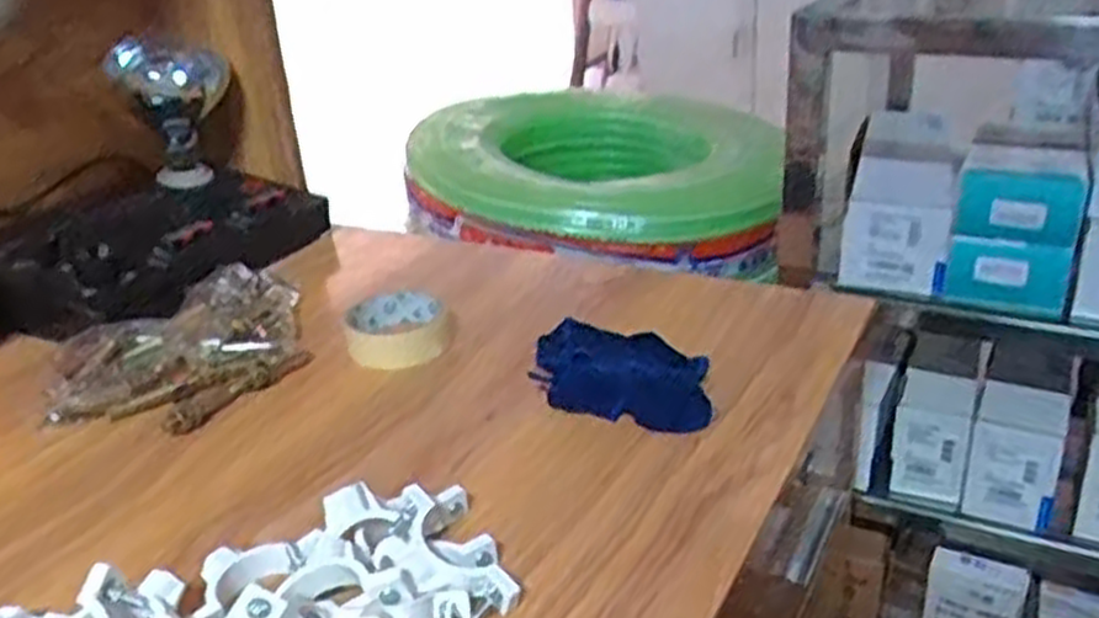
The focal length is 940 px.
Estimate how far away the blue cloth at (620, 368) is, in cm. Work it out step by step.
Endpoints: (528, 372), (713, 413)
Real size ≈ 13.8 cm
Size in pixels = √((713 - 528)² + (413 - 372)²) = 189 px
Distance from the camera = focal length · real size / size in pixels = 940 · 13.8 / 189 = 68.6 cm
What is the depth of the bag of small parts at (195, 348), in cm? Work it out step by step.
Endpoints: (44, 418), (300, 299)
Real size ≈ 22.8 cm
Size in pixels = √((300 - 44)² + (418 - 299)²) = 282 px
Distance from the camera = focal length · real size / size in pixels = 940 · 22.8 / 282 = 76.0 cm
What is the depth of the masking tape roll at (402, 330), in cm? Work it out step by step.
Endpoints: (343, 330), (449, 330)
Real size ≈ 8.6 cm
Size in pixels = 449 - 343 = 106 px
Distance from the camera = focal length · real size / size in pixels = 940 · 8.6 / 106 = 76.3 cm
